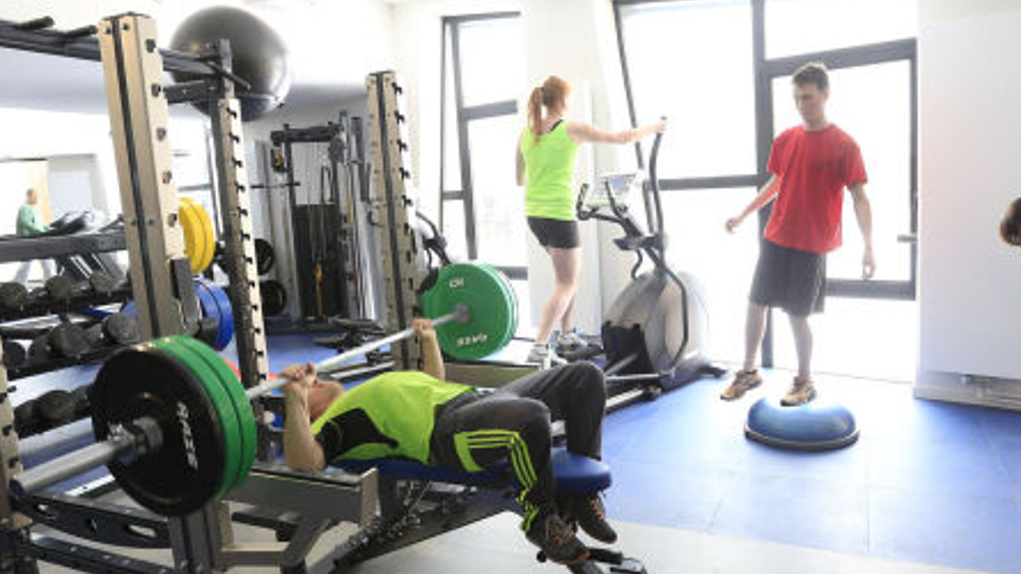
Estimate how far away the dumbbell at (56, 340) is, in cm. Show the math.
Edges: (29, 347), (91, 347)
True span: about 23.6 cm
Span in the image = 91 - 29 = 62 px
Focal length: about 720 px
Depth = focal length * true span / span in the image = 720 * 23.6 / 62 = 274.1 cm
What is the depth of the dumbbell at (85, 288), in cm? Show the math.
Edges: (43, 287), (118, 284)
True span: about 31.6 cm
Span in the image = sqrt((118 - 43)^2 + (287 - 284)^2) = 75 px
Depth = focal length * true span / span in the image = 720 * 31.6 / 75 = 303.4 cm
